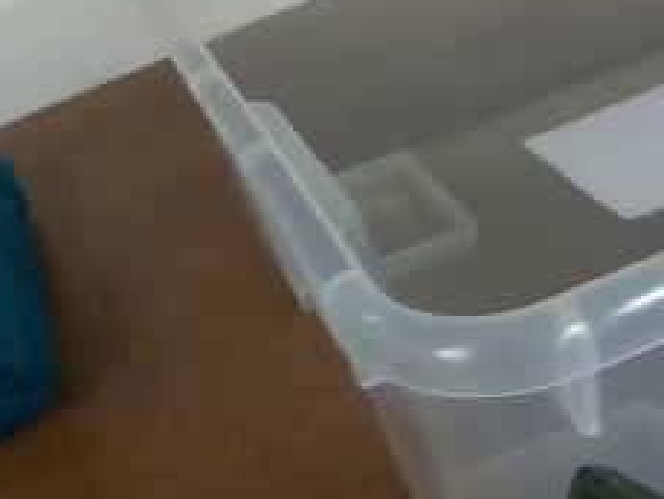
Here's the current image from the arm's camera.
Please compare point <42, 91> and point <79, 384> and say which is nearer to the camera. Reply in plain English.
Comparing point <42, 91> and point <79, 384>, the smaller distance from the camera belongs to point <79, 384>.

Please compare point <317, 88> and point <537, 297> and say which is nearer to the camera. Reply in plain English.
Comparing point <317, 88> and point <537, 297>, the smaller distance from the camera belongs to point <537, 297>.

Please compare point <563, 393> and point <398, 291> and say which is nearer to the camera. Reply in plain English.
Comparing point <563, 393> and point <398, 291>, the smaller distance from the camera belongs to point <563, 393>.

